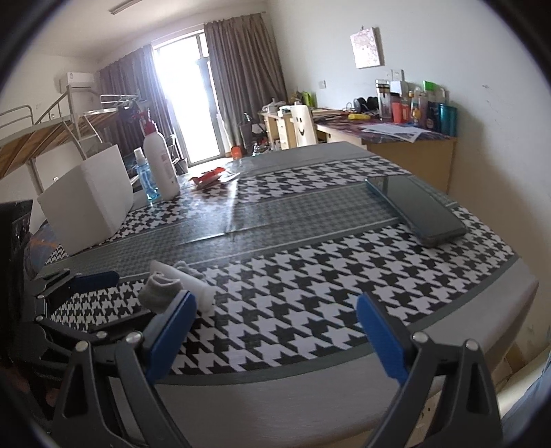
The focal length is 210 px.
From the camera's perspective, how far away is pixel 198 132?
3.38 meters

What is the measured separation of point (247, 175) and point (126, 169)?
3158 millimetres

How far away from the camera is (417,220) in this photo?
0.637 ft

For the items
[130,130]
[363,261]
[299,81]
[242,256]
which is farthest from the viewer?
[130,130]

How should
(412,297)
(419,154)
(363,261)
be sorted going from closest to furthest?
(412,297) < (363,261) < (419,154)

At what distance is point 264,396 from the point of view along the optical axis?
104mm

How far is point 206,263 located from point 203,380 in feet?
0.42

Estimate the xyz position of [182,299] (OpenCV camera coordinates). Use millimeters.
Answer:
(-49, 33, 99)

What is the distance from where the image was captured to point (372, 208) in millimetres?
250

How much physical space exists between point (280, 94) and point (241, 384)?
392.7 cm

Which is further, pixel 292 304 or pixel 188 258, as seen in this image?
pixel 188 258

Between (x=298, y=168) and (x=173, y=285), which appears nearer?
(x=173, y=285)

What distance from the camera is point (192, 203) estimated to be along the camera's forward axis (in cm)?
35.9

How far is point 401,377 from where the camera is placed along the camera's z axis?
56 mm

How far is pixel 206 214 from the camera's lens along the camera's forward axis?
31.0 centimetres

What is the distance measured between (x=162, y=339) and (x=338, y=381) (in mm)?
103

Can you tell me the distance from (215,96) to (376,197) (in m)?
3.84

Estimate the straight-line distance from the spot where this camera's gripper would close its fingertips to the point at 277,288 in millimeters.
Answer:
48

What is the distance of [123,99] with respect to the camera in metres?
1.94

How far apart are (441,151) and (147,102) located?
4.03m

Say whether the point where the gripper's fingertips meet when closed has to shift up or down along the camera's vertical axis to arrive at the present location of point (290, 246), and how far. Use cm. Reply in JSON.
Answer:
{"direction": "up", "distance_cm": 2.4}

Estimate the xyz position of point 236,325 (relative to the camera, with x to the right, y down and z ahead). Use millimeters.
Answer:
(-31, 70, 151)

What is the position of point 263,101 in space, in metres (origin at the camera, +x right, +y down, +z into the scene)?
(-0.225, -2.336, 3.162)

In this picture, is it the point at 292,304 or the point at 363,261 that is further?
the point at 363,261

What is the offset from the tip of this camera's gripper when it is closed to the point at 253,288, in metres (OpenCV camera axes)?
(-0.021, 0.011, 0.051)

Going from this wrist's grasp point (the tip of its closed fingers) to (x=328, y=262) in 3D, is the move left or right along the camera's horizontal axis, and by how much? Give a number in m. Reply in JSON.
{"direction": "right", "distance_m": 0.047}

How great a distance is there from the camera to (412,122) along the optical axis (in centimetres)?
76.1
